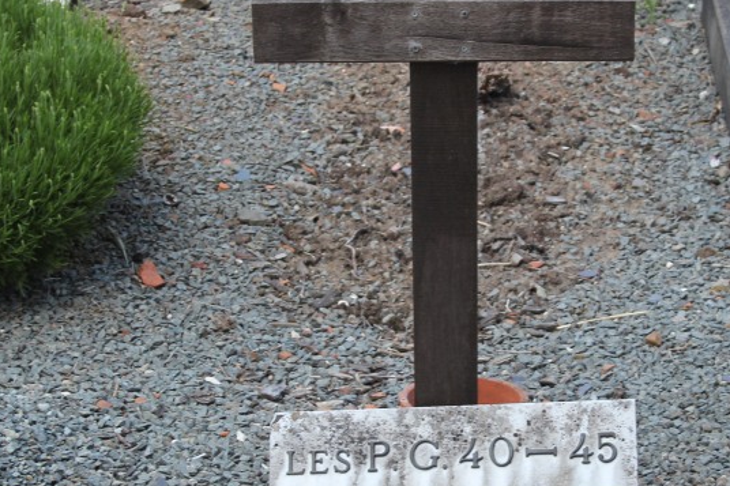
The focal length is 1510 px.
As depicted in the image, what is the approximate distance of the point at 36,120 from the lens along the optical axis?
440 cm

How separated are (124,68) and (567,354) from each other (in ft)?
5.78

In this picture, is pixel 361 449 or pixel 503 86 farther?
pixel 503 86

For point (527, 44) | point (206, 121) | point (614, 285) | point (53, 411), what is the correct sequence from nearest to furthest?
point (527, 44) → point (53, 411) → point (614, 285) → point (206, 121)

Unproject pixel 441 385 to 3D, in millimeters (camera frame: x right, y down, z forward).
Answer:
(158, 294, 3106)

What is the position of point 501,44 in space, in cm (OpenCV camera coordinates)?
(26, -38, 289)

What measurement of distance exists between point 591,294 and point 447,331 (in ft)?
5.29

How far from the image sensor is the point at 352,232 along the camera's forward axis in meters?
5.12

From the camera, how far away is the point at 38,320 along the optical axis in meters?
4.38

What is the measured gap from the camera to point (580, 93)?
19.5ft

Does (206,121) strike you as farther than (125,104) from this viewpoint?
Yes

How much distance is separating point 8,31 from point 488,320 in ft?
5.81

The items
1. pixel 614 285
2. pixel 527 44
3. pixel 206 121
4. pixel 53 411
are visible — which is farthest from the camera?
pixel 206 121

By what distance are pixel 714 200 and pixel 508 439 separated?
2.40 meters

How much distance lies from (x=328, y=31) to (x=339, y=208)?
237cm

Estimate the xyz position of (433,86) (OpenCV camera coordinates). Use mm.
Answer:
(134, -306, 2952)

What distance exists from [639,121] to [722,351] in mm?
1878

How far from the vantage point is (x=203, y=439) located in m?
3.66

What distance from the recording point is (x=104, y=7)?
6818 mm

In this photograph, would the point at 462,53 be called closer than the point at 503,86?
Yes

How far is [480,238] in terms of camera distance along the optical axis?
16.7 feet

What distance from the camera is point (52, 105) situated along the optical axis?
4.50 meters

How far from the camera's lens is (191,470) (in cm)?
352
